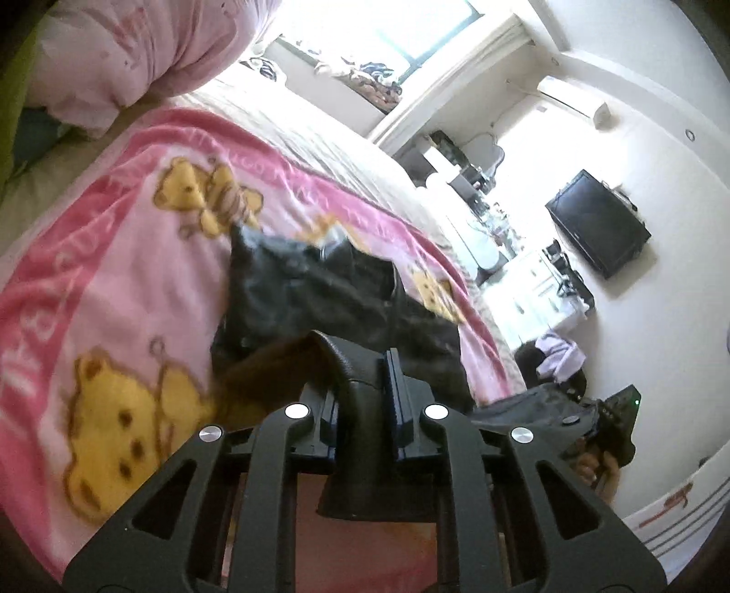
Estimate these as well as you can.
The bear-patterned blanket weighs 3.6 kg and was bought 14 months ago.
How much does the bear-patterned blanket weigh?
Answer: 3.6 kg
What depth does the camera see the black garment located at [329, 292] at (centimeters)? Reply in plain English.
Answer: The depth at the black garment located at [329, 292] is 37.3 centimetres.
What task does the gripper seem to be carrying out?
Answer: It seems to be handling or folding a dark garment laid out on a bed.
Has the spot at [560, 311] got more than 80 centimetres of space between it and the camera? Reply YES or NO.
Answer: YES
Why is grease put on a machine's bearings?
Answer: Grease reduces friction and wear between the moving parts.
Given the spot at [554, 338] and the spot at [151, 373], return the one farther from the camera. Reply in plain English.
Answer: In terms of distance to the camera, between the spot at [554, 338] and the spot at [151, 373] the larger belongs to the spot at [554, 338].
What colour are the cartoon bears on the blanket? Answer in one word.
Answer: Yellow
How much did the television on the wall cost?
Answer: The photo can't show what the television cost, so I can't tell.
